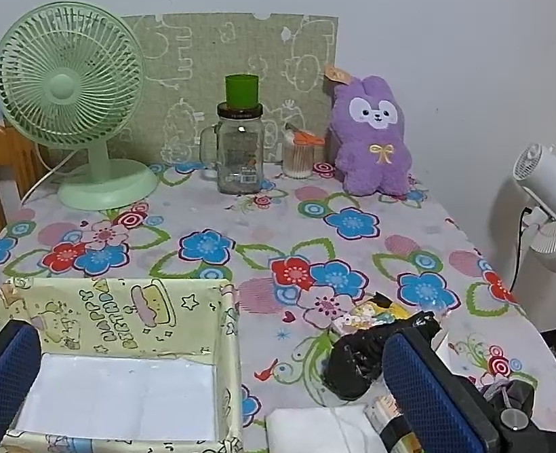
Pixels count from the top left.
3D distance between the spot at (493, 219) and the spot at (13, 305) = 101.9cm
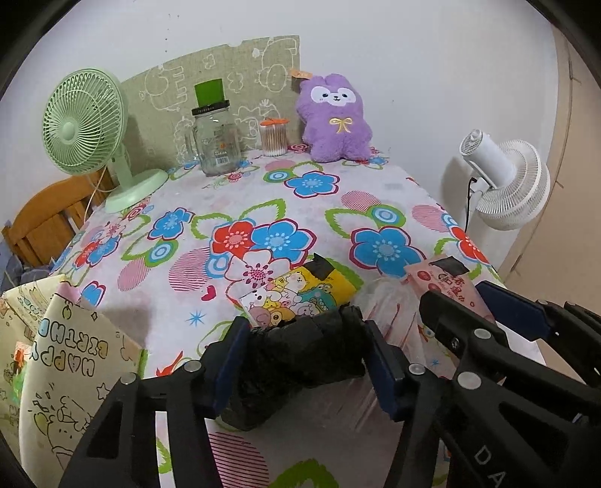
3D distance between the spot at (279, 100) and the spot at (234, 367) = 53.8cm
